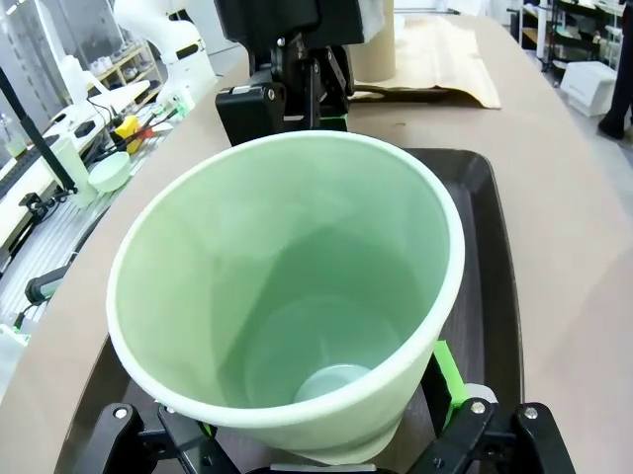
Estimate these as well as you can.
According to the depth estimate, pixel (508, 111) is 392 millimeters from the camera.
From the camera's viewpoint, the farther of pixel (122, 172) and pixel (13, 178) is pixel (13, 178).
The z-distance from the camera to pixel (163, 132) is 853 millimeters.
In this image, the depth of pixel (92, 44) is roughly 2574 millimeters.
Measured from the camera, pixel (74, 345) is 280 millimeters away.
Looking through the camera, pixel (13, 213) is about 693 millimeters away.
